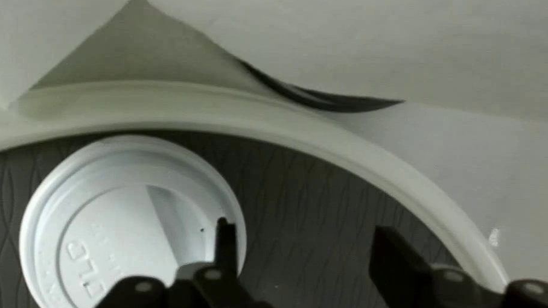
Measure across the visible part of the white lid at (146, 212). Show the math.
True size: about 8.5 cm
Edge pixels: (20, 260), (225, 183)
Size in pixels = sqrt((225 - 20)^2 + (260 - 183)^2) = 219 px
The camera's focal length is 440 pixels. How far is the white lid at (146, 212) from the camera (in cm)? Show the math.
Depth = focal length * true size / size in pixels = 440 * 8.5 / 219 = 17.1 cm
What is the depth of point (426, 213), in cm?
21.2
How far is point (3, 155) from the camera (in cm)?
16.7
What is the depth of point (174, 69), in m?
0.190
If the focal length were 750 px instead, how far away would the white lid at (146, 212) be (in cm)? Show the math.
Depth = focal length * true size / size in pixels = 750 * 8.5 / 219 = 29.1 cm
